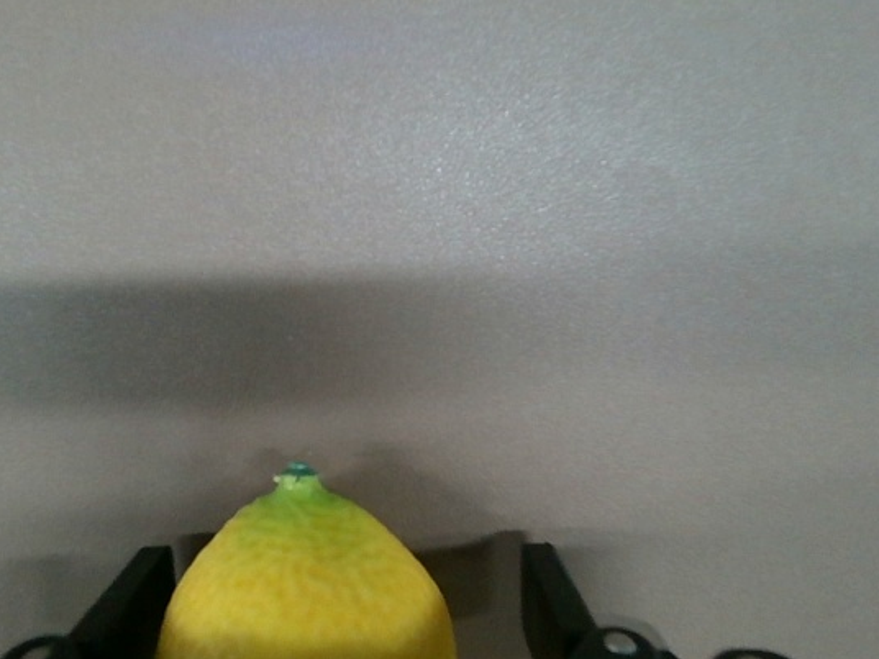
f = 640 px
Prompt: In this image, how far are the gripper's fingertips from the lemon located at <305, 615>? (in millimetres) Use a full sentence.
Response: The lemon located at <305, 615> is located 61 millimetres from the end effector's fingertips.

